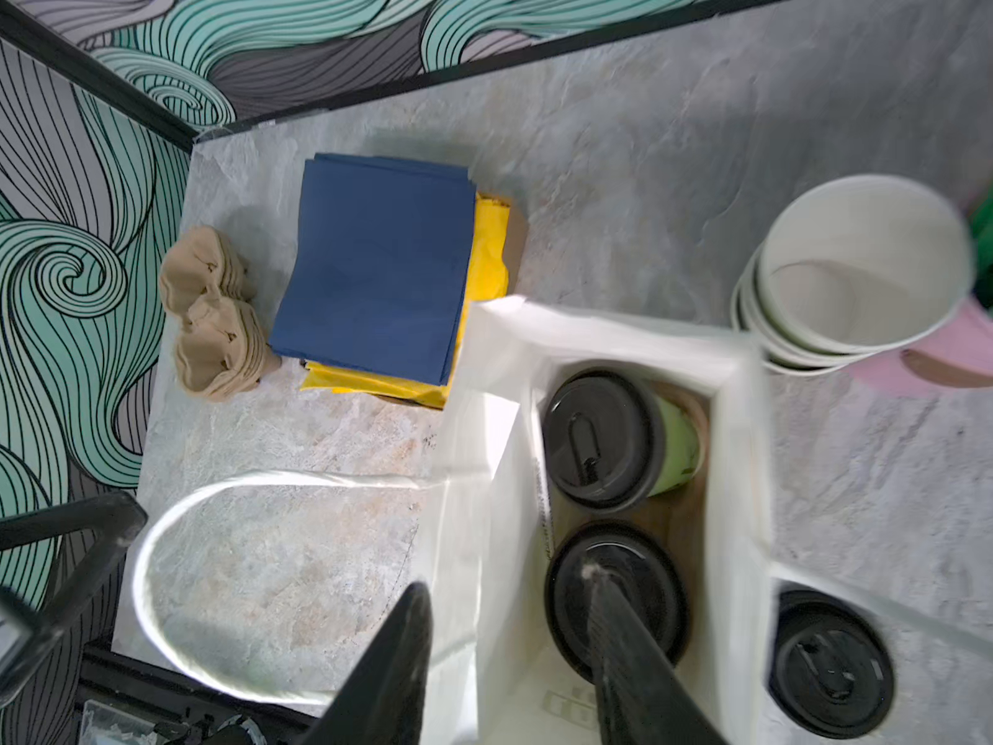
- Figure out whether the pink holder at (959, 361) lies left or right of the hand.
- right
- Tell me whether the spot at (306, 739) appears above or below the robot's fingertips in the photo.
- below
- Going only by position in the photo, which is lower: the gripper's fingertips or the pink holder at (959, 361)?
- the gripper's fingertips
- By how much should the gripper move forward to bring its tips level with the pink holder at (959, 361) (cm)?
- 15.2 cm
